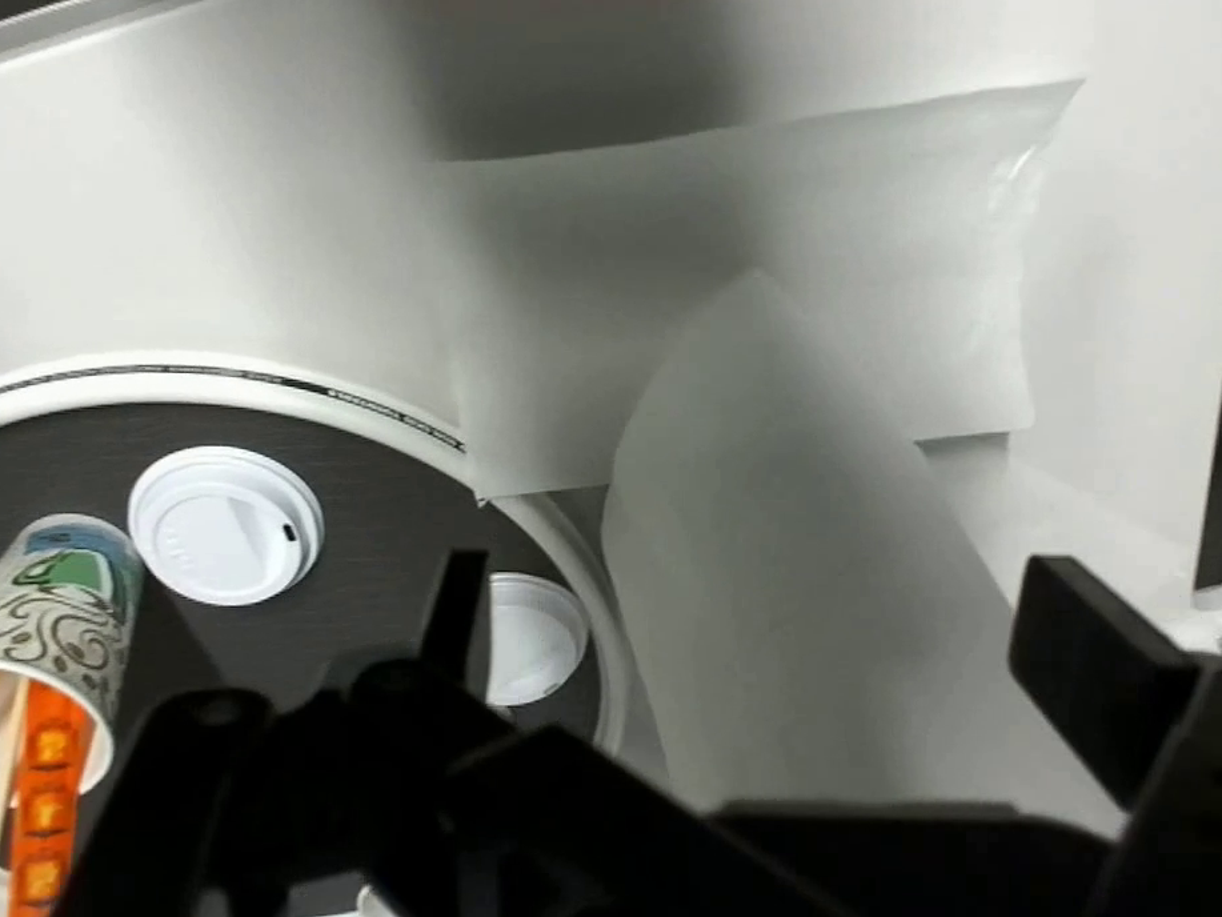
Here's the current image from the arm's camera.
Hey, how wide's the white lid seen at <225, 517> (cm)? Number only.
8.9

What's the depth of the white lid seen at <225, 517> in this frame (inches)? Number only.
18.4

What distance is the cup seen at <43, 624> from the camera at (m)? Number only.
0.408

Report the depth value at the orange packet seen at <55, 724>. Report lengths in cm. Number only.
42.1

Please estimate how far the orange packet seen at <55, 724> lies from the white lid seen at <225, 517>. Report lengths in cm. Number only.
11.4

